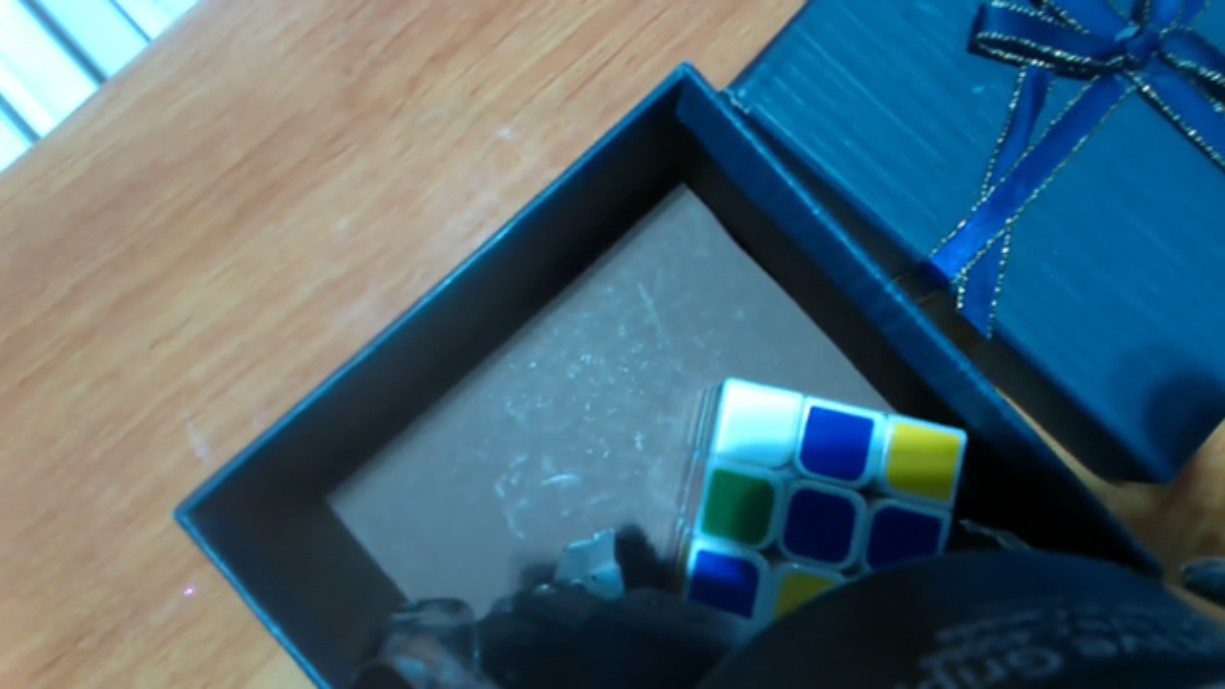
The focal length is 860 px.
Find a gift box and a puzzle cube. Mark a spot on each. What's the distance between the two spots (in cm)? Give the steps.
Gift box: at (998, 131), depth ≈ 22.5 cm
Puzzle cube: at (908, 527), depth ≈ 19.2 cm
Gap across the image ≈ 10.1 cm
Depth gap = 22.5 − 19.2 = 3.3 cm
Distance = √(gap across the image² + depth gap²) = √(10.1² + 3.3²) = 10.6 cm
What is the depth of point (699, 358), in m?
0.25
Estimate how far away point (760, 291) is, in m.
0.25
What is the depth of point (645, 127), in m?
0.20
